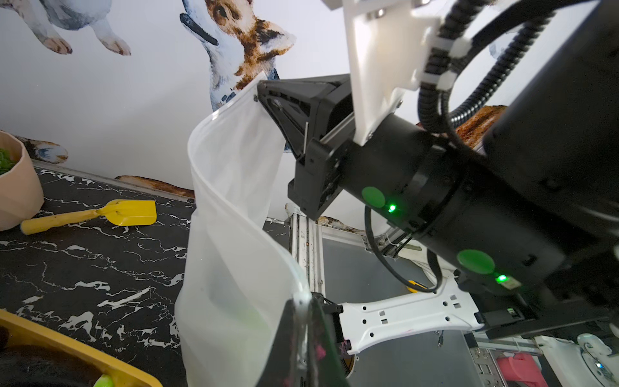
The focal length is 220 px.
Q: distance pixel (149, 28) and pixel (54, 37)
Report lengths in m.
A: 0.15 meters
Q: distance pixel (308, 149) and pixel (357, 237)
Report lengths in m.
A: 0.60 meters
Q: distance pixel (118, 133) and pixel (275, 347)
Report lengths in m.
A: 0.54 meters
